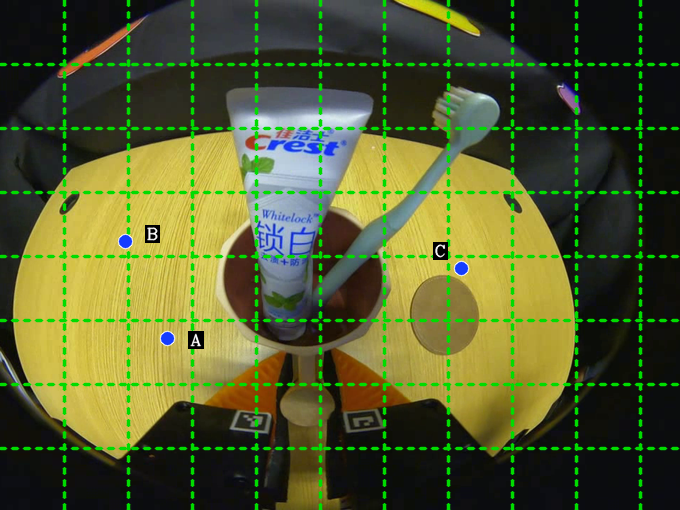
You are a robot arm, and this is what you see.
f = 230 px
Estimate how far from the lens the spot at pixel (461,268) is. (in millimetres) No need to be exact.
Roughly 294 mm
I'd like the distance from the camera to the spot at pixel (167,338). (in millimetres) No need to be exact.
Roughly 178 mm
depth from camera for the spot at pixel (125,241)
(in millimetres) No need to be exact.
Roughly 211 mm
